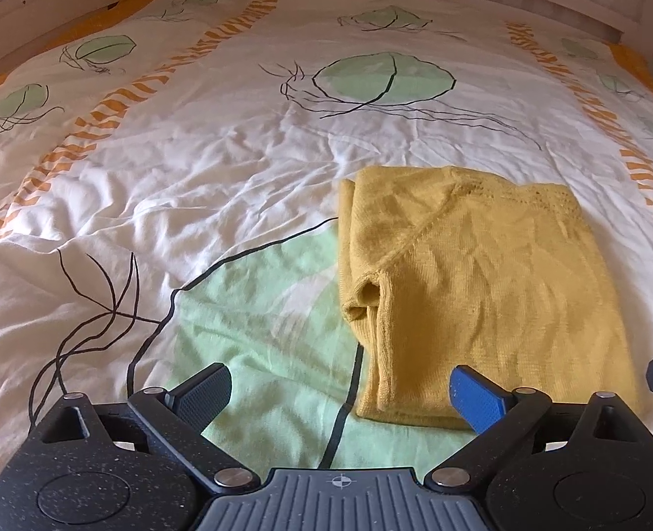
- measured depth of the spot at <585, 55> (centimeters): 78.0
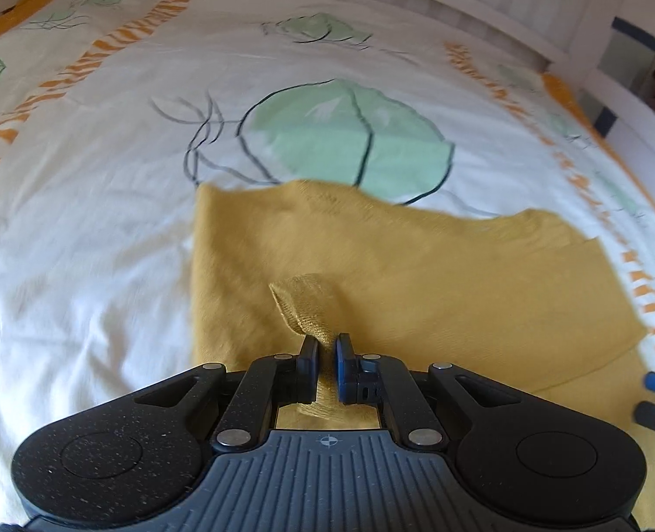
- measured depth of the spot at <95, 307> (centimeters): 14.0
